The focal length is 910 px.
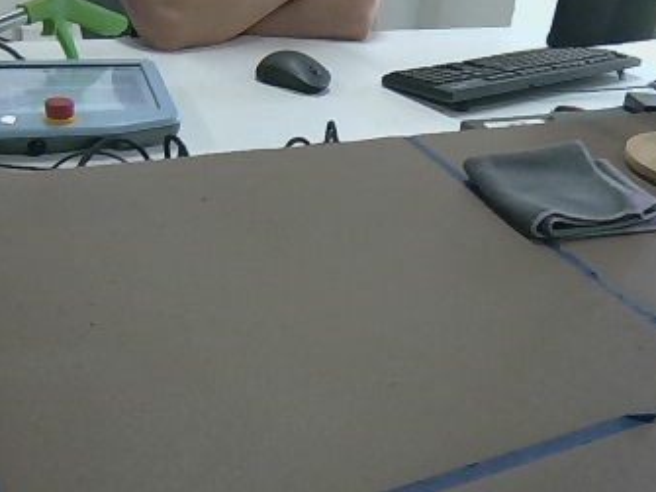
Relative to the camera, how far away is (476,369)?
50.2 centimetres

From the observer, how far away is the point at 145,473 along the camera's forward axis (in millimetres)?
409

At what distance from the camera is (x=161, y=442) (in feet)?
1.407

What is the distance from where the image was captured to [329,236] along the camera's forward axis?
2.075 feet

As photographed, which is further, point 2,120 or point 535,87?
point 535,87

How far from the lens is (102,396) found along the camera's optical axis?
45.6 cm

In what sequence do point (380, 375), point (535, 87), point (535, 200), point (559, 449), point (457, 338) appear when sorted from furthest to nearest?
point (535, 87), point (535, 200), point (457, 338), point (380, 375), point (559, 449)

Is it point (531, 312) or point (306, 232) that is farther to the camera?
point (306, 232)

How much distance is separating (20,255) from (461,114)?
29.87 inches

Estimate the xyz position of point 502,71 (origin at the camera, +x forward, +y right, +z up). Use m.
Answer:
(1.306, 0.251, 0.251)

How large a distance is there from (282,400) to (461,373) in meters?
0.102

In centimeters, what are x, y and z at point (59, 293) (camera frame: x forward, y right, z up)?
(54.1, -15.4, -2.7)

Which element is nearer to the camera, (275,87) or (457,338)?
(457,338)

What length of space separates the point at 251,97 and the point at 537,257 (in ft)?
2.148

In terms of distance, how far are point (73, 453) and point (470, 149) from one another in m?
0.488

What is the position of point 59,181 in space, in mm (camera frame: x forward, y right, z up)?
(674, -191, 46)

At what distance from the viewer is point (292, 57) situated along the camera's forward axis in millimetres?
1255

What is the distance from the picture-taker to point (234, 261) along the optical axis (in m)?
0.591

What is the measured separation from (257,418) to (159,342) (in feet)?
0.277

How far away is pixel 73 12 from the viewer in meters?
1.179

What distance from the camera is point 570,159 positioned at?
74.4 centimetres

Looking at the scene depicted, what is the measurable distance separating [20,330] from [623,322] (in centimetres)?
35.5

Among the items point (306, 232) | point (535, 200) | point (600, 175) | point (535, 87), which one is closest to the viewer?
point (306, 232)
